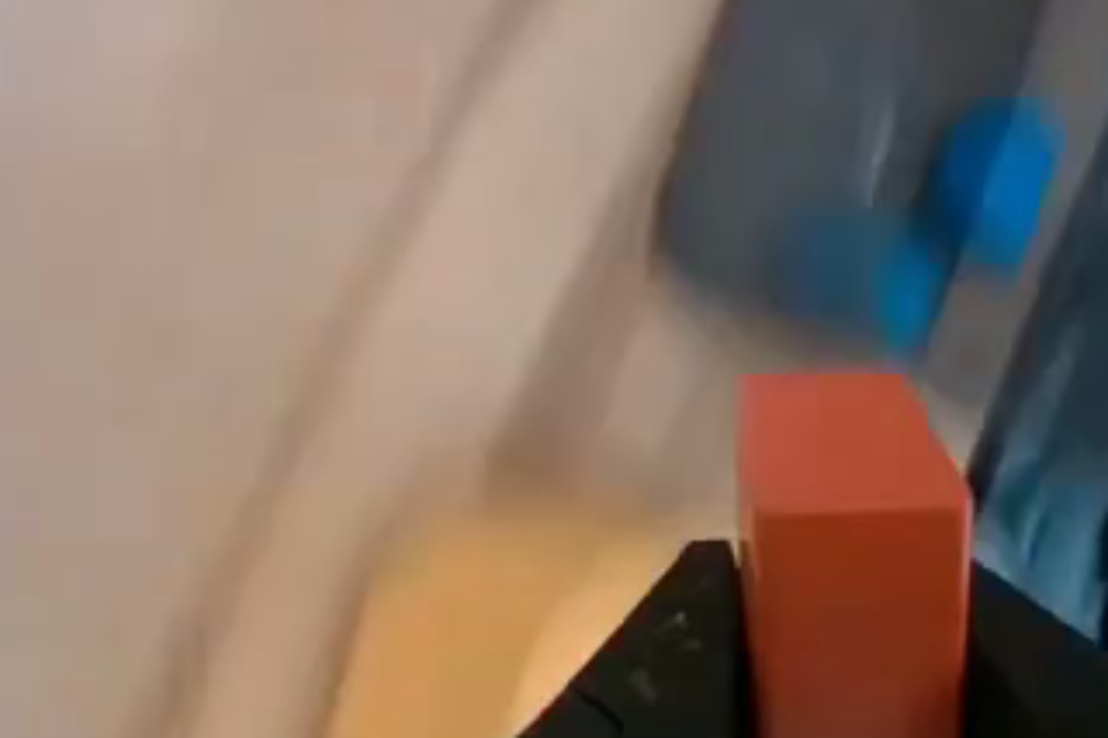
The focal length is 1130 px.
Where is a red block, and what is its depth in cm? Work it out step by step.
Pixel: (850, 476)
Edge pixels: (749, 631), (963, 623)
Size in the image = sqrt((963 - 749)^2 + (631 - 623)^2) = 214 px
Physical size ≈ 1.5 cm
Depth = focal length * physical size / size in the image = 1130 * 1.5 / 214 = 7.9 cm
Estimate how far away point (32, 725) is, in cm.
20.0
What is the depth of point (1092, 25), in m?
0.388
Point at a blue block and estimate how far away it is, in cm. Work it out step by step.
Pixel: (995, 157)
Edge pixels: (965, 265), (1013, 102)
Size in the image = sqrt((1013 - 965)^2 + (265 - 102)^2) = 170 px
Physical size ≈ 5.1 cm
Depth = focal length * physical size / size in the image = 1130 * 5.1 / 170 = 33.9 cm
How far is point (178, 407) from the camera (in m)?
0.207
